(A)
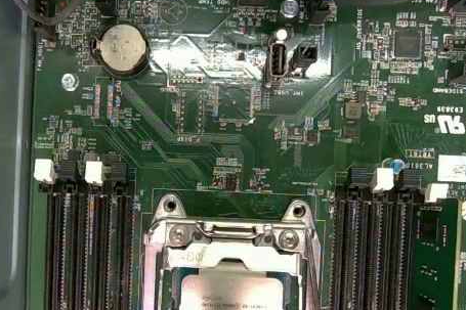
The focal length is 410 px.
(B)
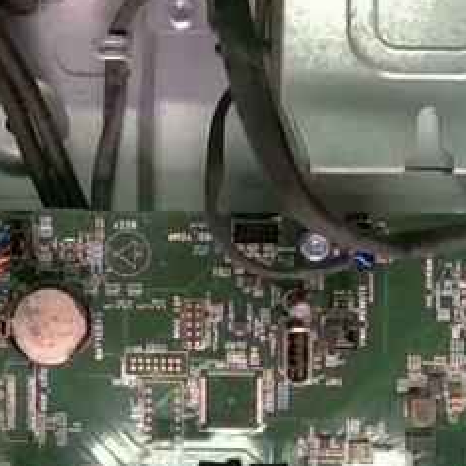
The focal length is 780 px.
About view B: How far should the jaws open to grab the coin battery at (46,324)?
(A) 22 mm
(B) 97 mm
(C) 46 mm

A

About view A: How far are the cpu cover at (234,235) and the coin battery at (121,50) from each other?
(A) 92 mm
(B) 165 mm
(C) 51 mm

A

